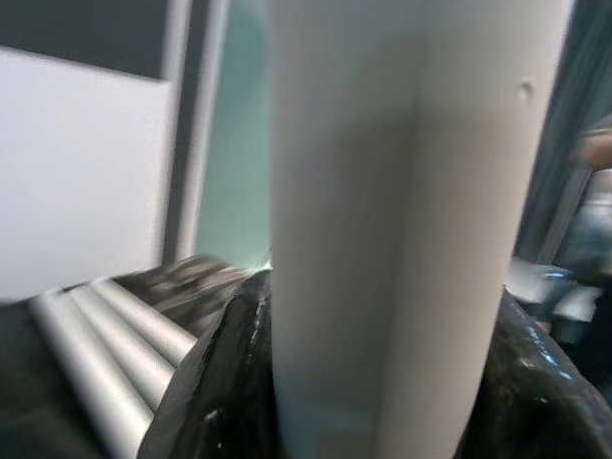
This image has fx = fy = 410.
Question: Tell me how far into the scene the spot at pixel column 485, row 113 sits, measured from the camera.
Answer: The camera is 51 millimetres from the spot at pixel column 485, row 113.

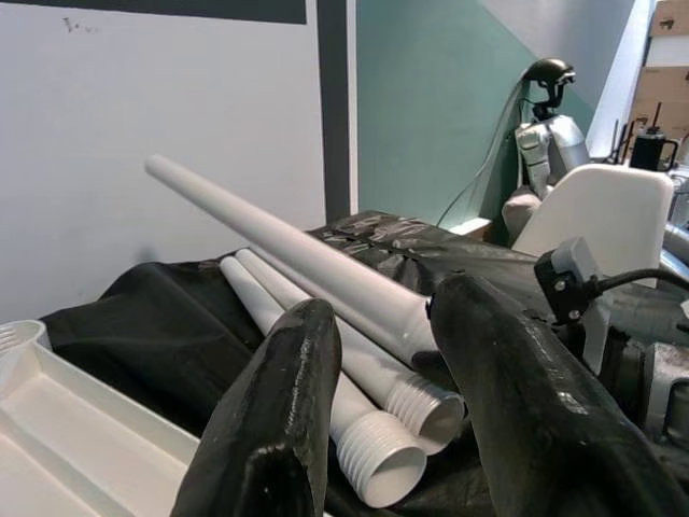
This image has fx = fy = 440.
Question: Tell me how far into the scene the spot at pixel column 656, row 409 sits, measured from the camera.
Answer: The camera is 248 millimetres from the spot at pixel column 656, row 409.

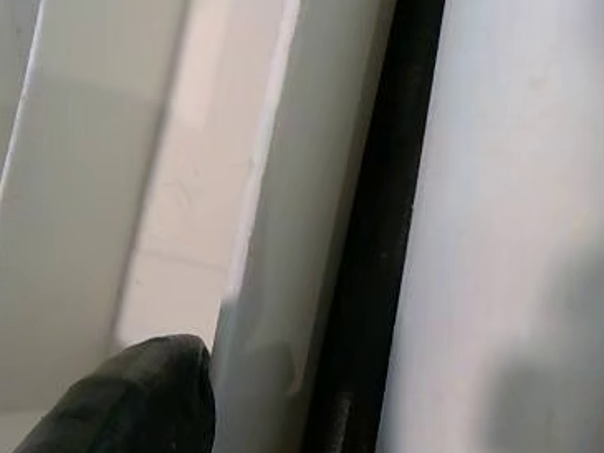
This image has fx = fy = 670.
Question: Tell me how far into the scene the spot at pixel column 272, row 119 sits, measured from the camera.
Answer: The camera is 101 millimetres from the spot at pixel column 272, row 119.

